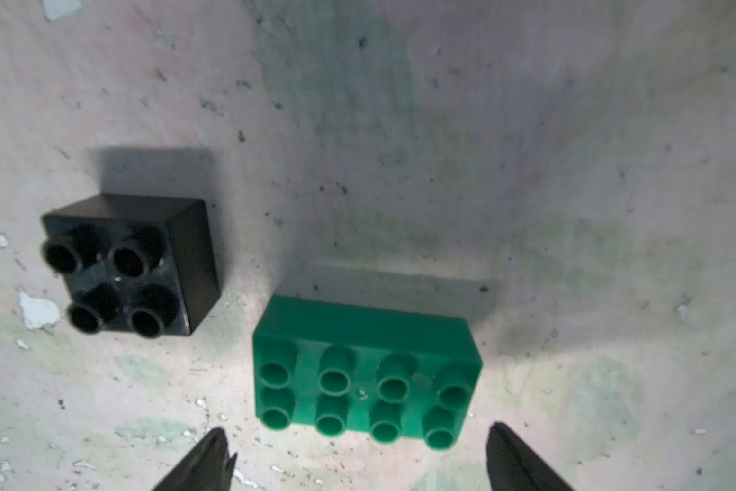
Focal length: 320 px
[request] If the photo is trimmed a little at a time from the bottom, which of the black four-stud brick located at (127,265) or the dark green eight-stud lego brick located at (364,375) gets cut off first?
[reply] the dark green eight-stud lego brick
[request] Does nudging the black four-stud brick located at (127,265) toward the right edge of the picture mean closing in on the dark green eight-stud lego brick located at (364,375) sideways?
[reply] yes
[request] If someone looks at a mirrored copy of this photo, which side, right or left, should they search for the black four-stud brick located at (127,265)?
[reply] right
